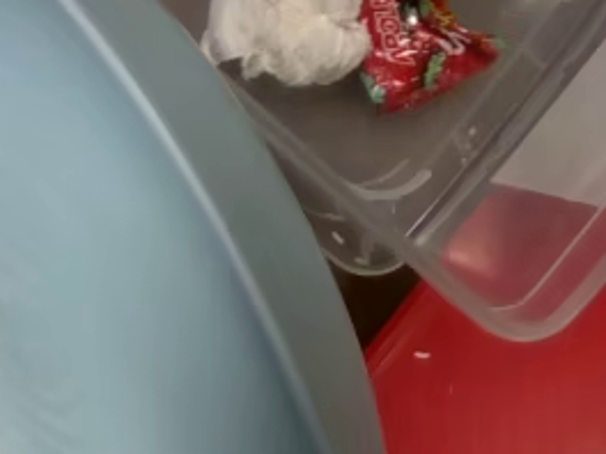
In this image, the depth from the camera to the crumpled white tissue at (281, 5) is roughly 9 inches.
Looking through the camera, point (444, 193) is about 11 inches away.
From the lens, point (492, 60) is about 11 inches away.
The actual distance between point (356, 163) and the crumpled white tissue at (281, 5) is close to 3 inches.
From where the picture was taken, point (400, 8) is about 10 inches away.
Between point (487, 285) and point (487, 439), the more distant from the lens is point (487, 439).
